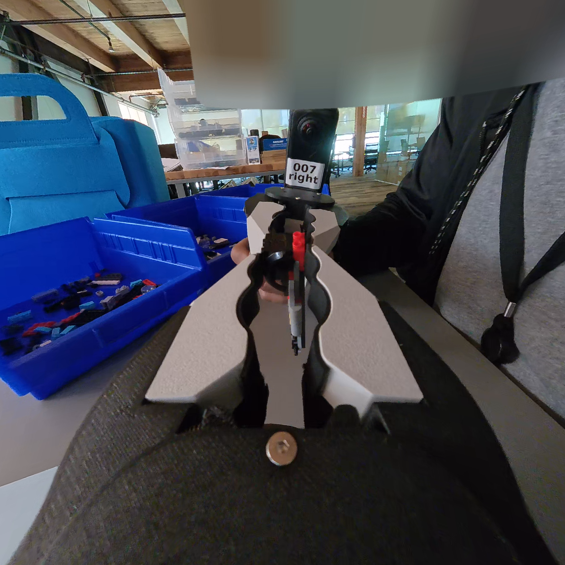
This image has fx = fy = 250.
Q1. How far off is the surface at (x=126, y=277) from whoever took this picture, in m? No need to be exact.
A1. 0.44 m

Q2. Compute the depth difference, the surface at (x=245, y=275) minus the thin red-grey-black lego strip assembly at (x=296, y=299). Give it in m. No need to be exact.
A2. -0.04 m

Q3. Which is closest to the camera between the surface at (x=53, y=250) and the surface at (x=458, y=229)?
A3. the surface at (x=458, y=229)

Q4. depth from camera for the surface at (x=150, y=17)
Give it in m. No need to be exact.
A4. 3.62 m

